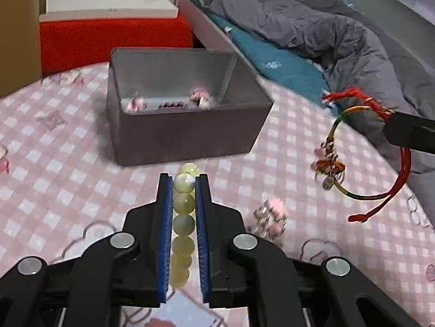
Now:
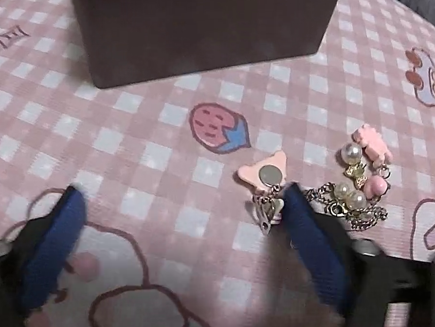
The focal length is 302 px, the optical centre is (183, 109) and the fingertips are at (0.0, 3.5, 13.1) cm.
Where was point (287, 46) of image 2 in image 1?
[231, 148]
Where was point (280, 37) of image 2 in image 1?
[227, 144]
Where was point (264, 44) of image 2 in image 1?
[217, 148]
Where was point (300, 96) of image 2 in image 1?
[236, 179]
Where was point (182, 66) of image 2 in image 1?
[169, 157]
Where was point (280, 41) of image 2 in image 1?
[227, 146]
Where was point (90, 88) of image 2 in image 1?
[115, 166]
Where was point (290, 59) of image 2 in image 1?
[232, 156]
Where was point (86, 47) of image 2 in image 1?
[113, 141]
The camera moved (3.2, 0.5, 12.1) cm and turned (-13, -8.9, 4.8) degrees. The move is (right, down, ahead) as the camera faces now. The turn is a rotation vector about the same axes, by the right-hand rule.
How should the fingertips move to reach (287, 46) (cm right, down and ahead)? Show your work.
Same point in image 1: (231, 148)
Lens distortion: too large to triangulate
Estimated depth ≈ 16.9 cm
Right of the camera ≈ 6.2 cm
Down from the camera ≈ -3.7 cm
Offset = (right, down, depth) - fingertips = (6.2, -3.7, 16.9) - (0.0, 3.5, 13.1) = (6.2, -7.2, 3.8) cm
Would the fingertips close on that exact spot? no
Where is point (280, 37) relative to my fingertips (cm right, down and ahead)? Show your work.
Same point in image 1: (227, 144)
Lens distortion: too large to triangulate
Estimated depth ≈ 16.1 cm
Right of the camera ≈ 5.5 cm
Down from the camera ≈ -4.0 cm
Offset = (right, down, depth) - fingertips = (5.5, -4.0, 16.1) - (0.0, 3.5, 13.1) = (5.5, -7.5, 3.0) cm
Would the fingertips close on that exact spot? no
